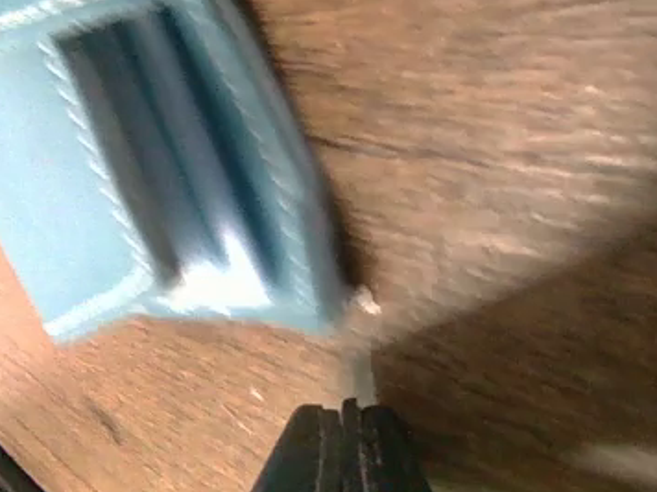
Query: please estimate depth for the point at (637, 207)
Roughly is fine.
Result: ~6 centimeters
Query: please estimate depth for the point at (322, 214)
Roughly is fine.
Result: ~8 centimeters
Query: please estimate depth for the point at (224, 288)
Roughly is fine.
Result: ~8 centimeters
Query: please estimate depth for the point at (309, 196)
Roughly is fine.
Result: ~8 centimeters
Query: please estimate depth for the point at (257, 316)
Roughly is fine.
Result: ~9 centimeters
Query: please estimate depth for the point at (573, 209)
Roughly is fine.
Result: ~6 centimeters
